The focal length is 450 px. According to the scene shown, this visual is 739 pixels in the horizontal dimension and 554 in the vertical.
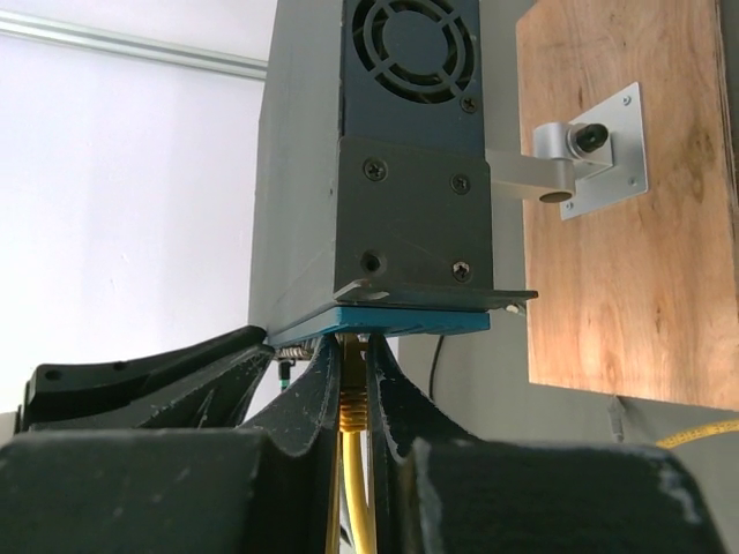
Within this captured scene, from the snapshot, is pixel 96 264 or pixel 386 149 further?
pixel 96 264

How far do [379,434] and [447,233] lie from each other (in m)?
0.060

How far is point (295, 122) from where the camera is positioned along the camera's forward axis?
198mm

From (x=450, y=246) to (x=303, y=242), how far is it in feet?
0.196

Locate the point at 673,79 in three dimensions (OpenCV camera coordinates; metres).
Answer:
(0.248, -0.164, 0.364)

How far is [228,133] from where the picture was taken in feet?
2.868

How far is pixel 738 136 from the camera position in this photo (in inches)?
12.75

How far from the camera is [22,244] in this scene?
0.763m

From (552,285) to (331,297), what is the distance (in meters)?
0.424

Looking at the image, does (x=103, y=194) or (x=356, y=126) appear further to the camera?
(x=103, y=194)

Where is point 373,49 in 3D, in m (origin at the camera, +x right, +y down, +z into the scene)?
(0.001, -0.062, 0.121)

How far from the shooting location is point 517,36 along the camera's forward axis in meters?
0.565

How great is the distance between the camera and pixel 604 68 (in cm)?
43.0

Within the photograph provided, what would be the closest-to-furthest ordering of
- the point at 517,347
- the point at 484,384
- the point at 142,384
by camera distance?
the point at 142,384 < the point at 517,347 < the point at 484,384

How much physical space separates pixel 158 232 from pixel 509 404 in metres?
0.672

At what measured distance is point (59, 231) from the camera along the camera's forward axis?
2.562 feet

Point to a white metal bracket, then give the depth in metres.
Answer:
[589, 151], 0.396 metres

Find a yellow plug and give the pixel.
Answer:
[356, 398]

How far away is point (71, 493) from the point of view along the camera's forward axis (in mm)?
31
